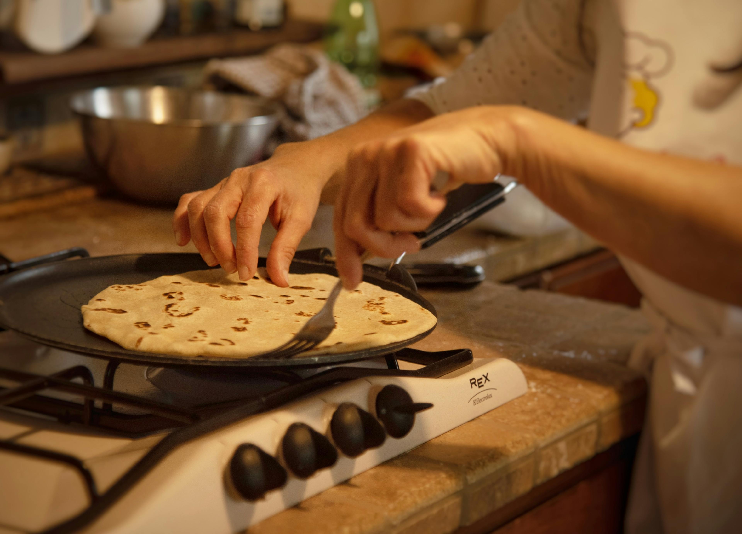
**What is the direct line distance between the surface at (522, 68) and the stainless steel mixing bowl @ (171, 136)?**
39.5 cm

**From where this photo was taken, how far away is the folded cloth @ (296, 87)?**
145.2 cm

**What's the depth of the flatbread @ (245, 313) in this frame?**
92.7 cm

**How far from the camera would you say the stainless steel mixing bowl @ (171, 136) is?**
126.0 cm

